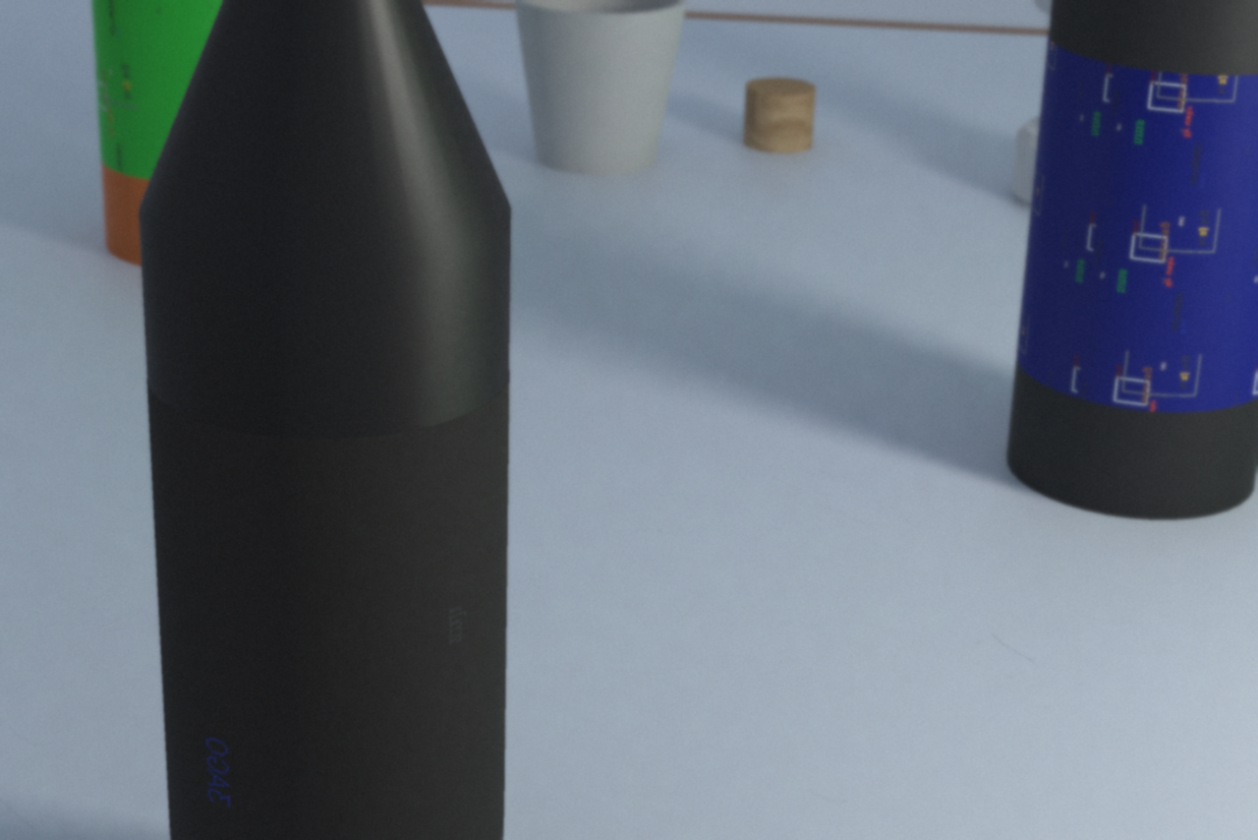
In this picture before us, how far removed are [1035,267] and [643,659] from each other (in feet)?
0.694

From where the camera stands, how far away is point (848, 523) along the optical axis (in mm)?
792

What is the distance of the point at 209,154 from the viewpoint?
45.5cm

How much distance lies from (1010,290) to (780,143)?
226 millimetres

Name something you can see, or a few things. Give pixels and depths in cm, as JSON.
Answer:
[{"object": "cylinder", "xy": [778, 115], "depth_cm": 120.7}]

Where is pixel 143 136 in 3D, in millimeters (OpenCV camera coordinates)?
(-205, -120, 992)

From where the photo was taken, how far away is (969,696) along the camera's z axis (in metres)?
0.683

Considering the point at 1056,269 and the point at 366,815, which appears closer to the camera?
the point at 366,815

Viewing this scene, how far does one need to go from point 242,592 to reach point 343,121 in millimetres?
99

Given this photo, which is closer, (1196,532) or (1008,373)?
(1196,532)

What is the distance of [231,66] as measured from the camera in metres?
0.454

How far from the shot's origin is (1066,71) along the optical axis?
0.771 m

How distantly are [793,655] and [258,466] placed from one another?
275 millimetres

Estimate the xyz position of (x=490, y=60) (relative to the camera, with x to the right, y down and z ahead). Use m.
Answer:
(-0.081, -0.211, 1.381)

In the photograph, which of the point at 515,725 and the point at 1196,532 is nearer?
the point at 515,725

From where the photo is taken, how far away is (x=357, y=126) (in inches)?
17.73

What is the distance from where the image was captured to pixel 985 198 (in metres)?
1.151

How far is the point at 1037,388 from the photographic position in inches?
31.95
